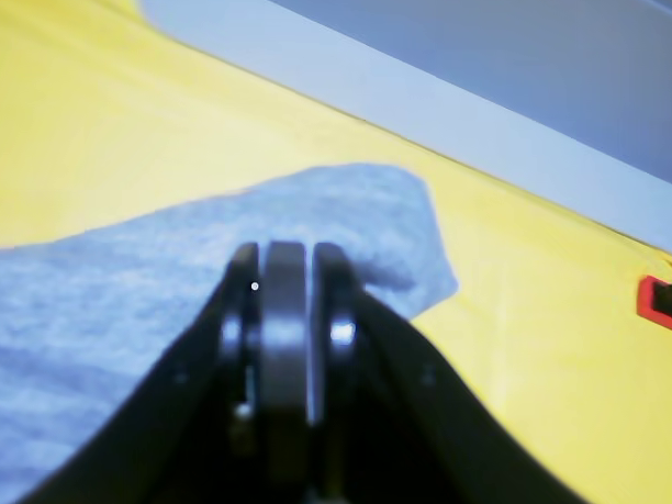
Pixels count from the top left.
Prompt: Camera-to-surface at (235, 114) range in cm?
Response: 35.4 cm

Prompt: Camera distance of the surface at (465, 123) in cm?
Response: 40.3 cm

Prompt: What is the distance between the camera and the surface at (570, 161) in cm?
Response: 41.8 cm

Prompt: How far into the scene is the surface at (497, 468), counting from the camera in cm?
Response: 6.5 cm

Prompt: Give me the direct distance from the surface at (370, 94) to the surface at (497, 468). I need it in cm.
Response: 34.6 cm

